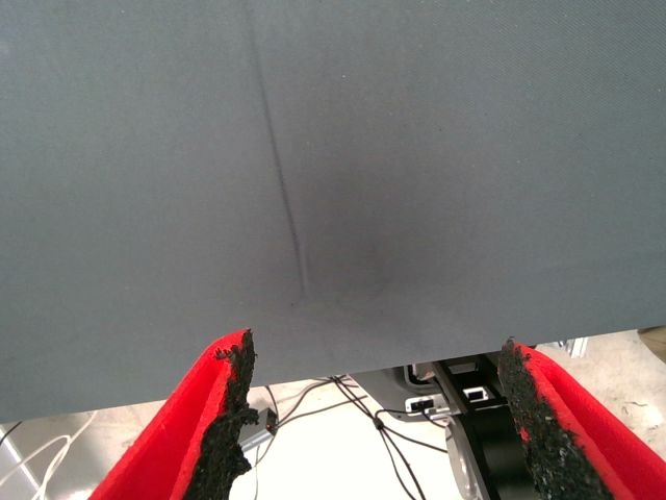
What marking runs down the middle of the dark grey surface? A long, thin crease-like line
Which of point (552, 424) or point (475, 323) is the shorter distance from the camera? point (552, 424)
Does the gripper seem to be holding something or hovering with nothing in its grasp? Hovering with nothing in its grasp
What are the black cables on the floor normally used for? They are normally used to carry power or data between devices.
